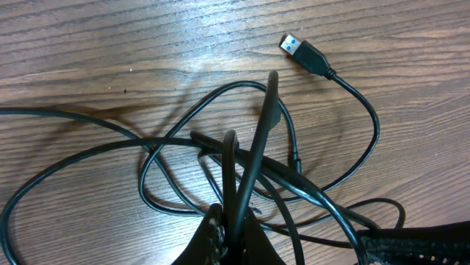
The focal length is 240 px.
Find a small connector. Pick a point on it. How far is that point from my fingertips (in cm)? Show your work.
Where the fingertips would meet: pixel (233, 217), depth ≈ 9.5 cm
Small connector: pixel (309, 57), depth ≈ 18.7 cm
Ahead = object depth - fingertip depth = 18.7 - 9.5 = 9.2 cm
Right of the fingertips ≈ 5.9 cm
Down from the fingertips ≈ -9.3 cm
Distance = √(ahead² + right² + down²) = √(9.2² + 5.9² + (-9.3)²) = 14.4 cm
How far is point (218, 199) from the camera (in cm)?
21.6
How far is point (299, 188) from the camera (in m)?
0.124
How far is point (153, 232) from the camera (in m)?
0.207
